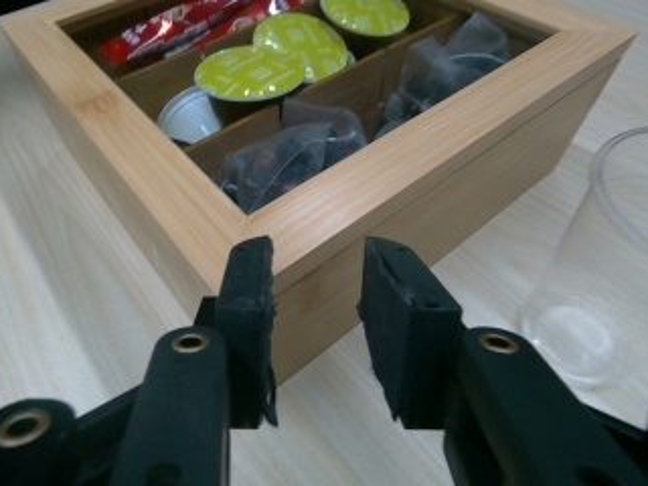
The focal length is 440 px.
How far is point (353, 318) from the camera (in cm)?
20.3
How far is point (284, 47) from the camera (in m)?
0.236
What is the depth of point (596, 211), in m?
0.137
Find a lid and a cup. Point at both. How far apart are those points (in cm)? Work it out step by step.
Lid: pixel (248, 73), depth ≈ 20.5 cm
Cup: pixel (614, 308), depth ≈ 14.6 cm
Gap in the image plane ≈ 16.2 cm
Depth gap = 20.5 - 14.6 = 5.9 cm
Total distance = sqrt(gap in the image plane^2 + depth gap^2) = sqrt(16.2^2 + 5.9^2) = 17.2 cm
